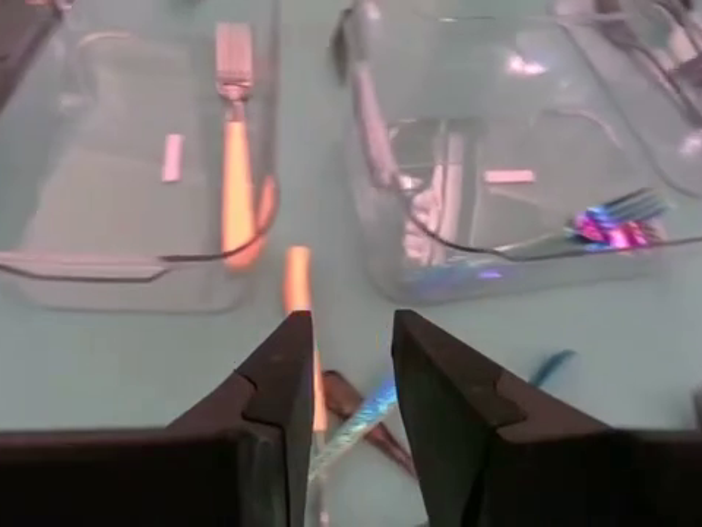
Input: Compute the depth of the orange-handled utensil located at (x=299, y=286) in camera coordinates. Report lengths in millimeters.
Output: 297
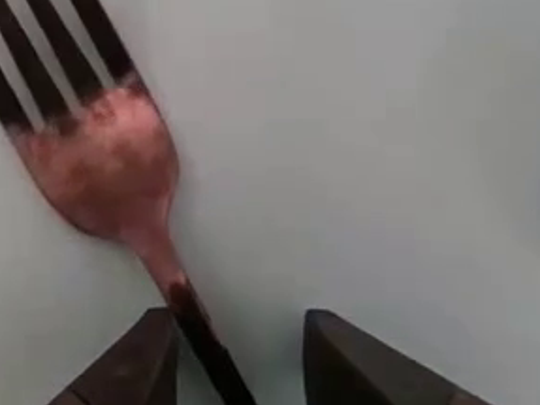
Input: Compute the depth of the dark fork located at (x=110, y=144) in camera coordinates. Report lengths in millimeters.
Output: 108
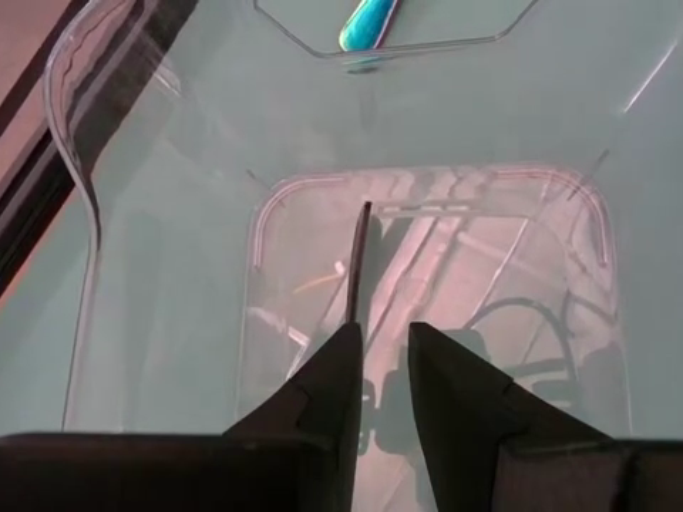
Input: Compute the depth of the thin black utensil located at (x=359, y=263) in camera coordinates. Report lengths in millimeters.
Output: 190
